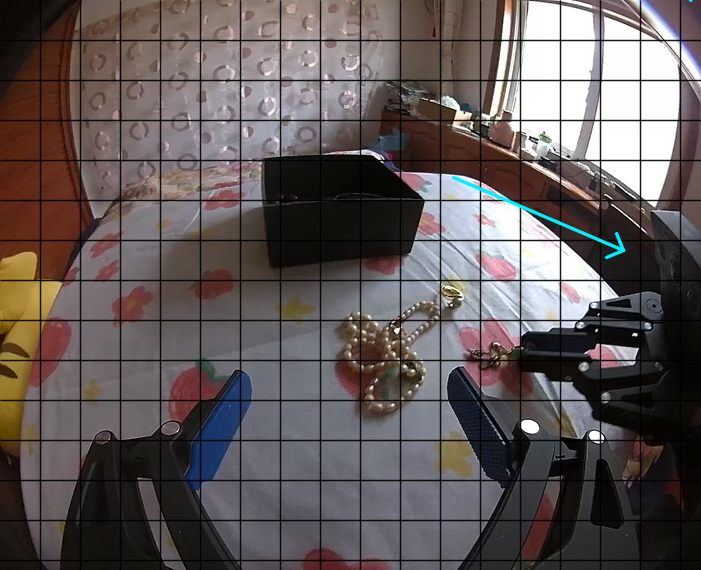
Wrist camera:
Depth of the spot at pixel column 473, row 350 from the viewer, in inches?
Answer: 6.8 inches
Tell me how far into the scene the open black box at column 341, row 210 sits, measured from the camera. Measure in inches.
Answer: 7.5 inches
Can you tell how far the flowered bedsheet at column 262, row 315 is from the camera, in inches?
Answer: 7.0 inches
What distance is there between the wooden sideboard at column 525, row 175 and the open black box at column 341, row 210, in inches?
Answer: 54.3 inches
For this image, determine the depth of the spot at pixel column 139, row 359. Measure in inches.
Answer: 5.4 inches
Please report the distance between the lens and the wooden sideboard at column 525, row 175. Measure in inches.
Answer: 41.8 inches
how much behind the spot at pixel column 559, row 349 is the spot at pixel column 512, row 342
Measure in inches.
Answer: 1.2 inches
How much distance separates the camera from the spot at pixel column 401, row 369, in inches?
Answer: 5.8 inches
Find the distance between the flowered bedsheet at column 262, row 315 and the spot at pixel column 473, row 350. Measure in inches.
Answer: 5.8 inches
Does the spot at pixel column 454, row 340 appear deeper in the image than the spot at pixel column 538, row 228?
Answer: No
